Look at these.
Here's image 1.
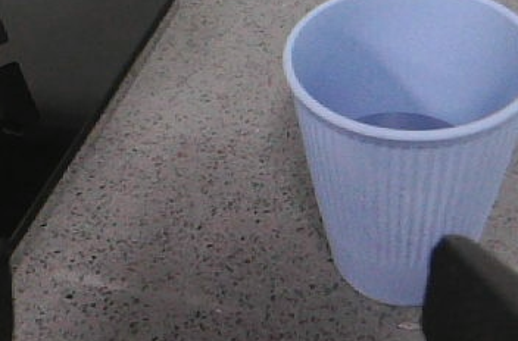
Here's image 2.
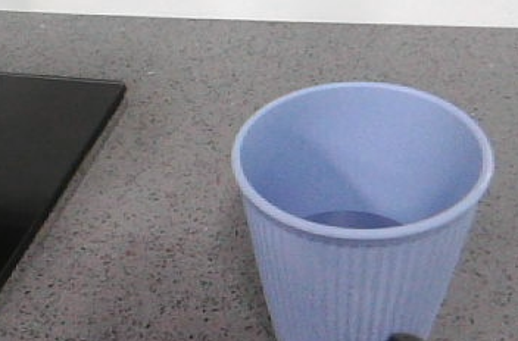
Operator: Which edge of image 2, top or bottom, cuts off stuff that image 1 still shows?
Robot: Bottom
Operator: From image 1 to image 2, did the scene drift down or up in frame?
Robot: Down
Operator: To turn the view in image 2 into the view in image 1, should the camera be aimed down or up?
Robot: Down
